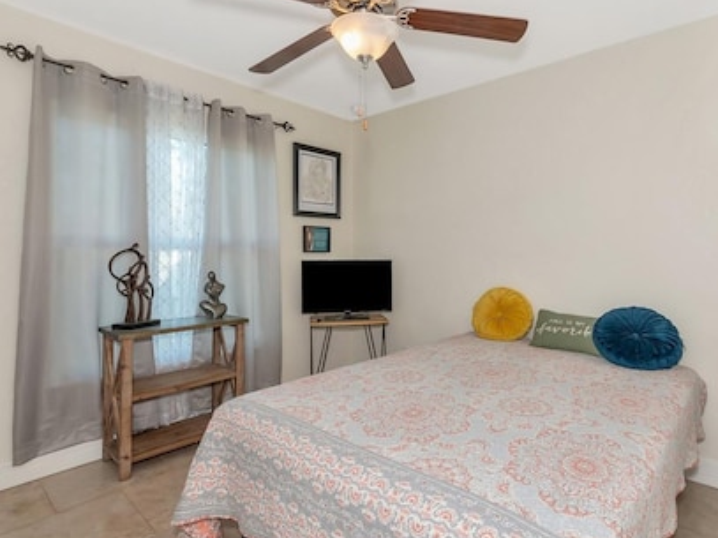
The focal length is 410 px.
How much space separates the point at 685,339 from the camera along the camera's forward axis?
212 centimetres

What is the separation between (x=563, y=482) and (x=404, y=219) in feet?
8.86

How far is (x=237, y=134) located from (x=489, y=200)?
1.90 metres

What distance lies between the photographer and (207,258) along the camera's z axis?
296 centimetres

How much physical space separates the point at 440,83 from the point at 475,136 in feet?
1.58

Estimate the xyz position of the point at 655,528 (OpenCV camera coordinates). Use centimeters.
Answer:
(85, 74, 110)

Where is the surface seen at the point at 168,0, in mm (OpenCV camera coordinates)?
(-964, -1388, 2232)

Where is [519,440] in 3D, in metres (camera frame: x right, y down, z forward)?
(0.52, 0.54, 1.26)

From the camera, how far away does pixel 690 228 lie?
210 cm

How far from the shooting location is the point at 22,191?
238 centimetres

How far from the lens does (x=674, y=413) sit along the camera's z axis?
1494mm

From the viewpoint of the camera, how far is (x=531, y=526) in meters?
0.86

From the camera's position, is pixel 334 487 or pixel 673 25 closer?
pixel 334 487

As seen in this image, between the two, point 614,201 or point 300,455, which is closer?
point 300,455

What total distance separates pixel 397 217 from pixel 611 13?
2.02 meters

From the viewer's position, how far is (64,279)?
245cm

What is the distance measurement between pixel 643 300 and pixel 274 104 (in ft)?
9.76

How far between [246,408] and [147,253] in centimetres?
154

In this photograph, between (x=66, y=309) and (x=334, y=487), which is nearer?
(x=334, y=487)

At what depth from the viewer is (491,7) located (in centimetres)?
209

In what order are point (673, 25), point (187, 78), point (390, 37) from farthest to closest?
point (187, 78), point (673, 25), point (390, 37)

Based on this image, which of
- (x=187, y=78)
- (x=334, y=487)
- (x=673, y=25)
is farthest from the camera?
(x=187, y=78)

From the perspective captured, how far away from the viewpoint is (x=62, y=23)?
8.08 ft
